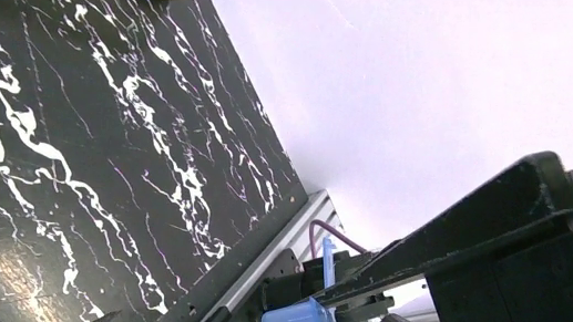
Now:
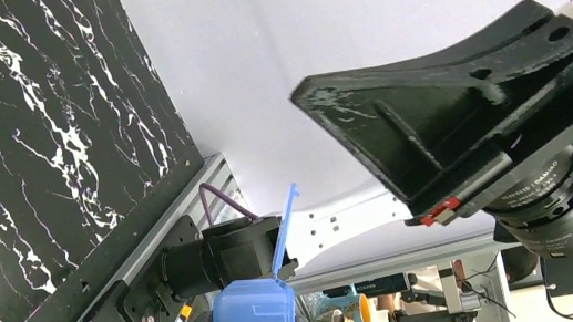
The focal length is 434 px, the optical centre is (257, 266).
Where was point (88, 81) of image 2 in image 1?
[206, 127]
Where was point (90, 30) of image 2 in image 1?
[211, 83]
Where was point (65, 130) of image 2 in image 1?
[185, 170]
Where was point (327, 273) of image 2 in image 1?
[431, 314]
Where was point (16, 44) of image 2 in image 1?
[150, 99]
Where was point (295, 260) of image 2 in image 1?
[390, 298]
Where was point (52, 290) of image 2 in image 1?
[164, 311]
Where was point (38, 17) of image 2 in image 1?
[169, 75]
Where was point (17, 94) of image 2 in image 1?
[148, 141]
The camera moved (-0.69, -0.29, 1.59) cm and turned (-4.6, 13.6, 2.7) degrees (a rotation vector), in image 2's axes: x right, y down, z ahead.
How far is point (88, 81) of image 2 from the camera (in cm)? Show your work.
Match in image 1: (206, 127)
Lens distortion: small
With the camera's turn undone = (206, 127) rotated by (4.6, -13.6, -2.7) degrees = (85, 83)
Disparity in x = 85 - 88 = -3 px, too small to triangulate
Estimated depth ~ 47.5 cm
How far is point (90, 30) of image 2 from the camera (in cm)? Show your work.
Match in image 1: (211, 83)
Lens distortion: small
With the camera's turn undone = (211, 83) rotated by (4.6, -13.6, -2.7) degrees = (87, 33)
Disparity in x = 87 - 90 = -3 px, too small to triangulate
Estimated depth ~ 49.9 cm
